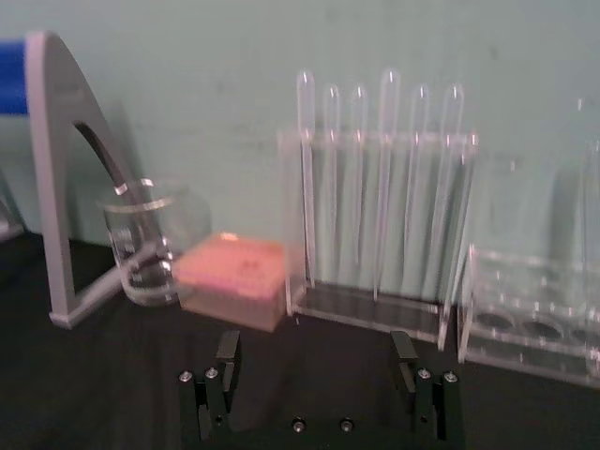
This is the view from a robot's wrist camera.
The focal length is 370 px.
(1) In this image, is the spot at 253,371 over 80 centimeters away from the camera? Answer in JSON.
Solution: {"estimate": false}
(2) Which is nearer to us in this shot, the spot at 519,88 or the spot at 347,169? Answer in JSON.
Solution: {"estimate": "spot at 519,88"}
(3) How far back from the lens is the spot at 284,203 in centimeters? Answer in JSON.
Solution: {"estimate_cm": 38.7}
(4) The spot at 424,353 or the spot at 127,201, which one's closer? Answer in JSON.
Solution: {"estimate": "spot at 424,353"}
